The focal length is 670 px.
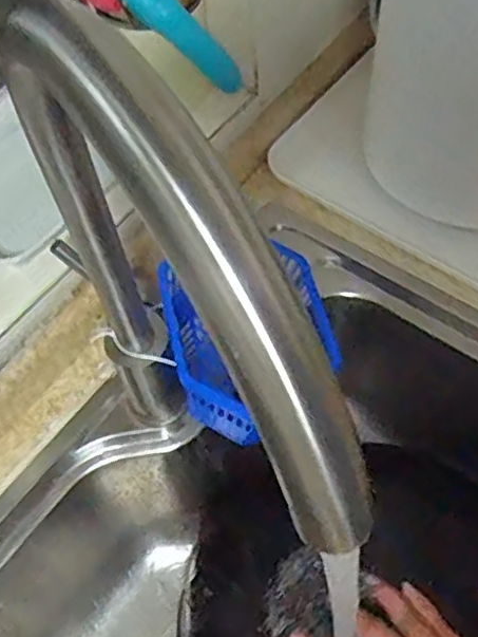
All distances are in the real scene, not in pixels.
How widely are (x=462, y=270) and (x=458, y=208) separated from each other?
0.06m

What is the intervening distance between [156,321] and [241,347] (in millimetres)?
308

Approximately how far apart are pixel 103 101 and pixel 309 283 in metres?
0.34

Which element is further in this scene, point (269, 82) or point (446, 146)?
point (269, 82)

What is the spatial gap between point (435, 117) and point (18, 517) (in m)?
0.45

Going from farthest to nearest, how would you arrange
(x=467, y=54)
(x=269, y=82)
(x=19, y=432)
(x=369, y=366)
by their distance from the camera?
(x=369, y=366), (x=269, y=82), (x=19, y=432), (x=467, y=54)

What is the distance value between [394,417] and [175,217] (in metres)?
0.57

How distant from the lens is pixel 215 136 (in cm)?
63.1

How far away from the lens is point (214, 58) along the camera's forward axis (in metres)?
0.53

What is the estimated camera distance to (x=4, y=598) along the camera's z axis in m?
0.53

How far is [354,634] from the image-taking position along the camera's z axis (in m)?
0.45

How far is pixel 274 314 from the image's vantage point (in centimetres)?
15.3

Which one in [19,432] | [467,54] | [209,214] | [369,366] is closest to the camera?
[209,214]

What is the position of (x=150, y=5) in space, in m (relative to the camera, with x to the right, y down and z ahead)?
(-0.067, -0.237, 0.493)

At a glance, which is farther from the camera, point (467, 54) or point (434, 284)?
point (434, 284)

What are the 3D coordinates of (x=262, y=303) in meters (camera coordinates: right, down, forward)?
(0.005, -0.003, 0.152)

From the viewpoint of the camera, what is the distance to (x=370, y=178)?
0.62m

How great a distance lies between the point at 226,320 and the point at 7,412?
0.41 metres

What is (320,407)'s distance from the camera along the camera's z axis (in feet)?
0.54

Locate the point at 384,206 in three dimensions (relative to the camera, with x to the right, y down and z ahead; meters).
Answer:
(0.134, -0.103, 0.610)

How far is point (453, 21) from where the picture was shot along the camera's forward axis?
0.46 metres

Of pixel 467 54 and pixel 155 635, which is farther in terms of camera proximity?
pixel 155 635

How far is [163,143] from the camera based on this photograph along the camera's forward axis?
0.497 ft
